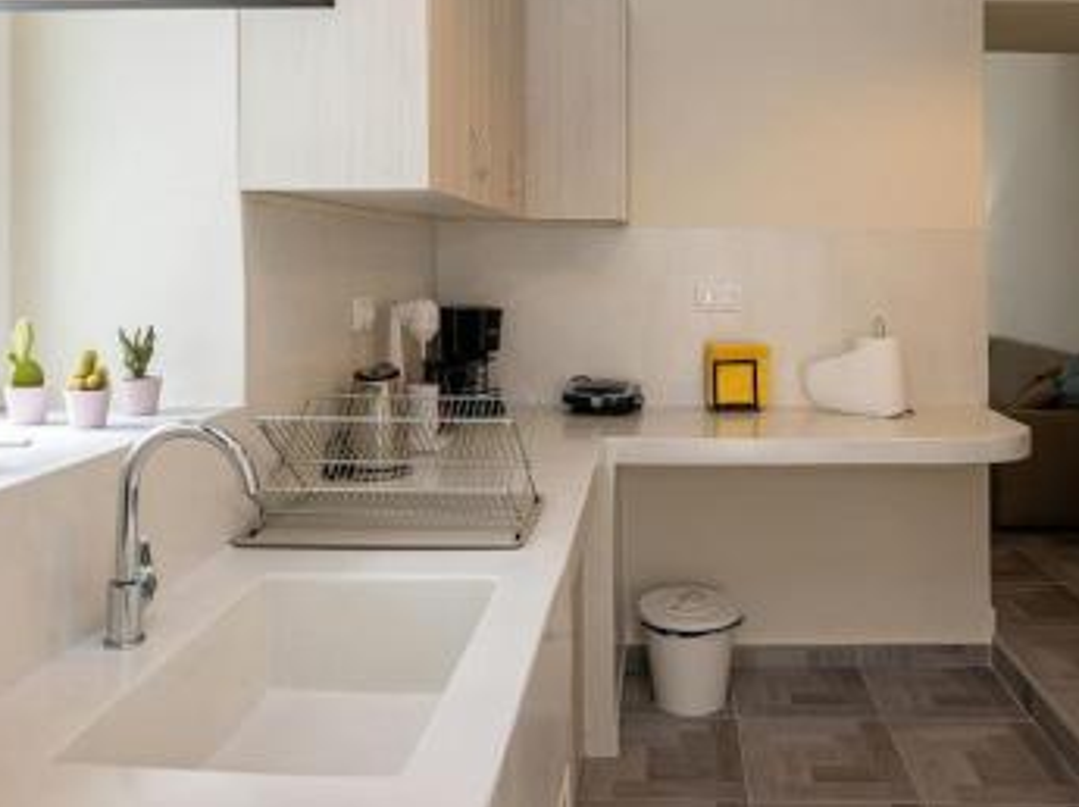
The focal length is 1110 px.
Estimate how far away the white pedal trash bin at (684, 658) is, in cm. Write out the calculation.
Endpoints: (690, 583), (690, 717)
Physical size: about 36.8 cm
Apparent size = 717 - 583 = 134 px
Distance from the camera = focal length * physical size / apparent size = 1110 * 36.8 / 134 = 304.8 cm
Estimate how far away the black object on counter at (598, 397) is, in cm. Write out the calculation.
Endpoints: (561, 393), (644, 398)
Physical size: about 23.8 cm
Apparent size = sqrt((644 - 561)^2 + (398 - 393)^2) = 83 px
Distance from the camera = focal length * physical size / apparent size = 1110 * 23.8 / 83 = 318.3 cm
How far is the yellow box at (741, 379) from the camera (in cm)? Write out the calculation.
Endpoints: (736, 340), (736, 411)
Physical size: about 20.7 cm
Apparent size = 411 - 340 = 71 px
Distance from the camera = focal length * physical size / apparent size = 1110 * 20.7 / 71 = 323.6 cm
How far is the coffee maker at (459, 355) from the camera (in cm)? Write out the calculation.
Endpoints: (464, 304), (464, 395)
Physical size: about 25.9 cm
Apparent size = 395 - 304 = 91 px
Distance from the camera = focal length * physical size / apparent size = 1110 * 25.9 / 91 = 315.9 cm
